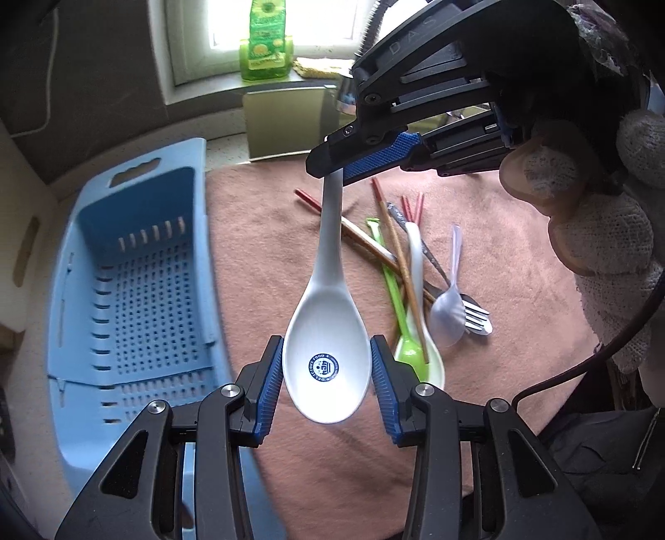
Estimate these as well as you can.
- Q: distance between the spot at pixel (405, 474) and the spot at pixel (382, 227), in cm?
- 23.4 cm
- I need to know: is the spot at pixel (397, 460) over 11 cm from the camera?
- yes
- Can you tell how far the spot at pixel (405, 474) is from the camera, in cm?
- 15.2 cm
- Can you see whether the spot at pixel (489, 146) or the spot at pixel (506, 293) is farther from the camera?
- the spot at pixel (506, 293)
